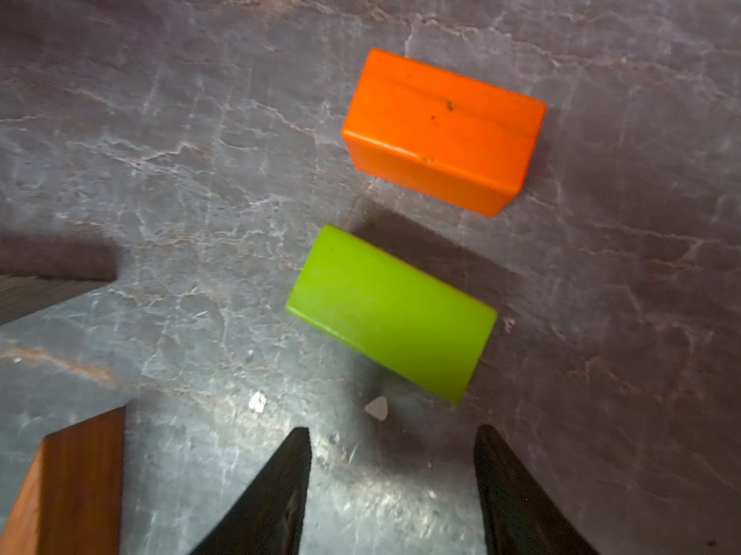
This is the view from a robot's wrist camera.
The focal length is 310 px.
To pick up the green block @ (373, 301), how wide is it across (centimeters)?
Roughly 3.0 centimeters.

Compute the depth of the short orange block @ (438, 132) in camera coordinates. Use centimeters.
Roughly 9.9 centimeters.

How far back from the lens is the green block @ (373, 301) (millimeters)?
Roughly 99 millimeters.

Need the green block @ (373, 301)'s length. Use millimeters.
Roughly 61 millimeters.

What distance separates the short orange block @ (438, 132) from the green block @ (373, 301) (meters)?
Roughly 0.054 meters.

